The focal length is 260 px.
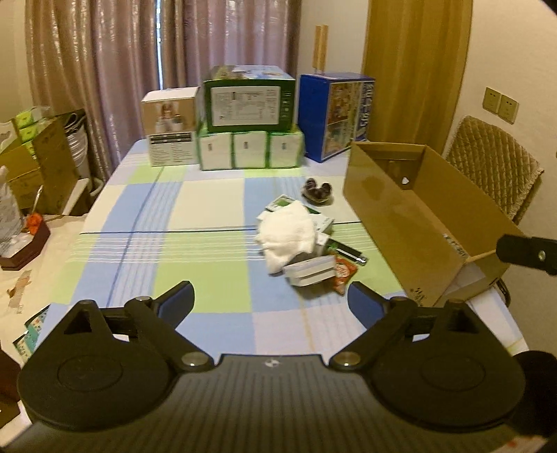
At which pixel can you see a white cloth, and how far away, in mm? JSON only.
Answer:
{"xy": [289, 237], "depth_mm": 384}

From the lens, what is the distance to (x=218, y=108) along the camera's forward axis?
53.7 cm

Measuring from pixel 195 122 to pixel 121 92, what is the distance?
1.157m

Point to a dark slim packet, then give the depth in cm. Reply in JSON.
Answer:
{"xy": [348, 251], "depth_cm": 43.1}

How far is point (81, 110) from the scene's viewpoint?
1180 millimetres

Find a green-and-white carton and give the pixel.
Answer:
[322, 223]

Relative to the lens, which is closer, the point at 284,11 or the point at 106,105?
the point at 284,11

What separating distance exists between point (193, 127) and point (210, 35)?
1048 mm

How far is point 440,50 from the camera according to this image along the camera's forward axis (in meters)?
0.674

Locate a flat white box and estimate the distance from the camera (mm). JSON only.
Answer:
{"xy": [310, 272], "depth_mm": 337}

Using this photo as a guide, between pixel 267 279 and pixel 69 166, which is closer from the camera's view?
pixel 267 279

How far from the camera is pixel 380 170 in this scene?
1.329 ft

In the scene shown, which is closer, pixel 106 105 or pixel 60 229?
pixel 60 229

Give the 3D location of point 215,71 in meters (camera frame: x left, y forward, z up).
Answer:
(0.149, 0.595, 0.396)

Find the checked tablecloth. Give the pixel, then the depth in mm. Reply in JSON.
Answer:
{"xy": [167, 209], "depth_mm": 506}

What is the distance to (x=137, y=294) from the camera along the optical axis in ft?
1.135

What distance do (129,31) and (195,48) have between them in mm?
435

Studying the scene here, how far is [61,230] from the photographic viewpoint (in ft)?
2.639

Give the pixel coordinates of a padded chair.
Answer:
(494, 156)

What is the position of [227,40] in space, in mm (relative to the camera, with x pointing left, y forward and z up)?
(253, 1209, 1026)

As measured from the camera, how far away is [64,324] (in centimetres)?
6.4

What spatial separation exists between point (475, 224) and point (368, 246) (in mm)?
244

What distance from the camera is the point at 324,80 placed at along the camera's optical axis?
548 mm
